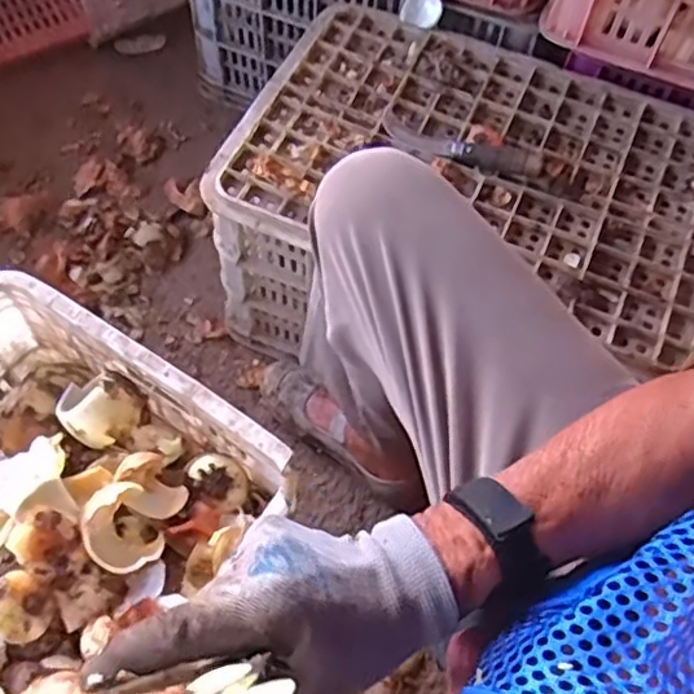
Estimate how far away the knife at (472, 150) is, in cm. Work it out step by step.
Opposite edges: (382, 125), (541, 170)
Physical size across the line of sight ~ 17.2 cm
Apparent size = sqrt((541 - 382)**2 + (170 - 125)**2) = 165 px
Focal length ~ 730 px
Depth = focal length * physical size / apparent size = 730 * 17.2 / 165 = 76.1 cm
